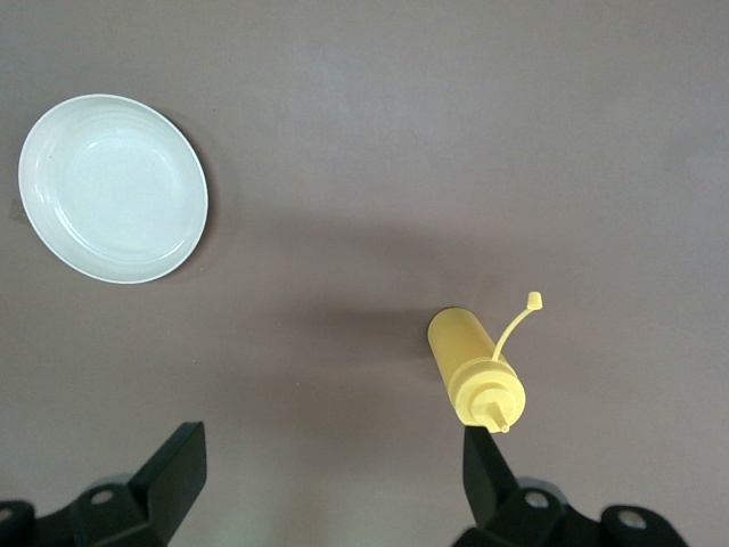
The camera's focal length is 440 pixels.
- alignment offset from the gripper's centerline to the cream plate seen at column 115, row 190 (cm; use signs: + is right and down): -26.4, -11.5
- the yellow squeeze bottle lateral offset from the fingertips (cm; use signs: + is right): 11.4
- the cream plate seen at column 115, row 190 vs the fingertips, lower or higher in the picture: higher
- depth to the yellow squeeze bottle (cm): 37.3
